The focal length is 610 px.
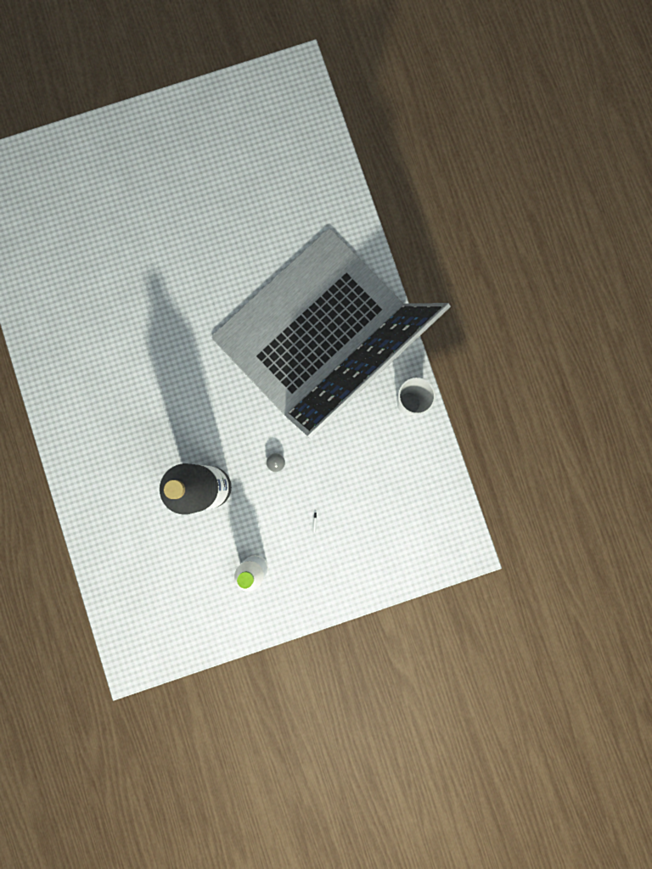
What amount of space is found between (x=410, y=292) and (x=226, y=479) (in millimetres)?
1059

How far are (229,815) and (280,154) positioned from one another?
6.148 ft

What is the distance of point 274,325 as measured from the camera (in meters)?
1.290

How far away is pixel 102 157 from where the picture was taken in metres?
1.330

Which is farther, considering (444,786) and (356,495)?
(444,786)

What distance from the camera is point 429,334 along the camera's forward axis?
198.3 cm

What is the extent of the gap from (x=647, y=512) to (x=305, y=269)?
1.384 meters

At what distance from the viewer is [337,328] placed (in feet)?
4.229

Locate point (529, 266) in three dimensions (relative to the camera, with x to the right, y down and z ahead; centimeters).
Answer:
(66.8, -55.1, 200.0)

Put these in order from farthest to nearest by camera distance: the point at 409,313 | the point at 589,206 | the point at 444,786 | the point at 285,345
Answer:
1. the point at 589,206
2. the point at 444,786
3. the point at 285,345
4. the point at 409,313

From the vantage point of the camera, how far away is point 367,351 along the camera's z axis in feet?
3.967

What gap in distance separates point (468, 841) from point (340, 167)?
1950 millimetres

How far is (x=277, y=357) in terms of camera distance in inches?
50.53

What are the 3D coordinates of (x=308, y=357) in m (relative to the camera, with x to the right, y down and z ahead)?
(-0.037, -0.162, 1.284)

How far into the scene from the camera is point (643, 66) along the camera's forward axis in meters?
2.051

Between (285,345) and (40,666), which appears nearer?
(285,345)

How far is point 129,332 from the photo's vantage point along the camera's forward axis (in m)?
1.301
